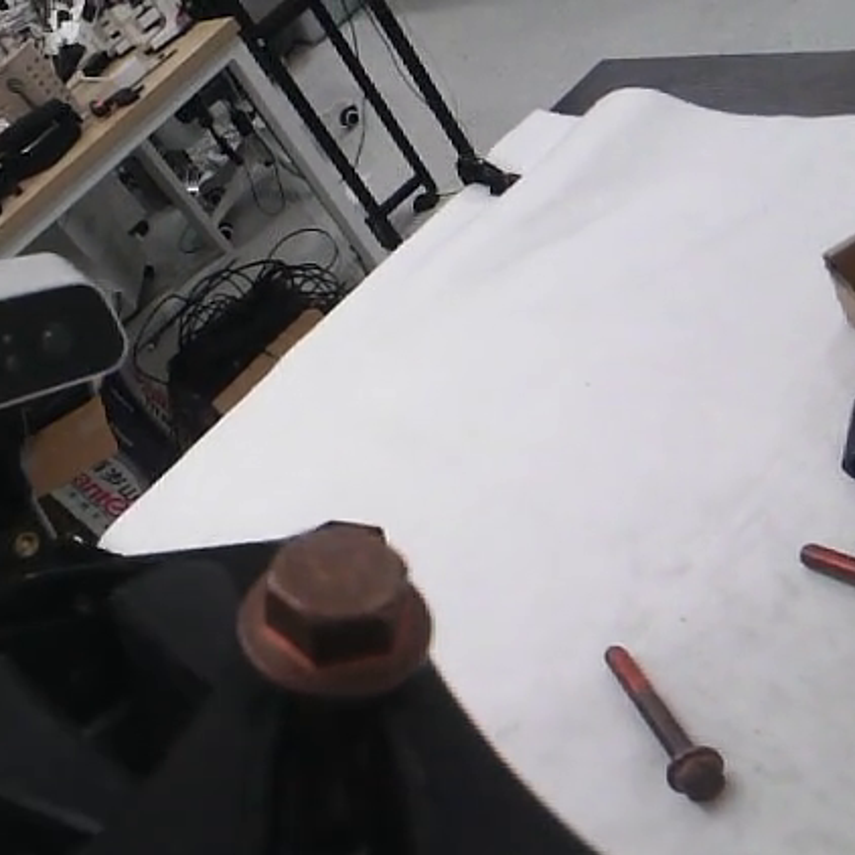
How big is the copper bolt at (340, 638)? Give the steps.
Real size ≈ 1.9 cm
Endpoints: (291, 540), (369, 696)
Apparent size = sqrt((369 - 291)^2 + (696 - 540)^2) = 174 px
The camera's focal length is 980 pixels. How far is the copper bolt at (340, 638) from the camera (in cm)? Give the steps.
Distance from the camera = focal length * real size / apparent size = 980 * 1.9 / 174 = 10.7 cm
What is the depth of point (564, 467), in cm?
50.4
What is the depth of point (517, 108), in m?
2.764
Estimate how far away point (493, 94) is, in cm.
293.2
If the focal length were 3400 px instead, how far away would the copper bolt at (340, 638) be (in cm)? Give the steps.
Distance from the camera = focal length * real size / apparent size = 3400 * 1.9 / 174 = 37.1 cm
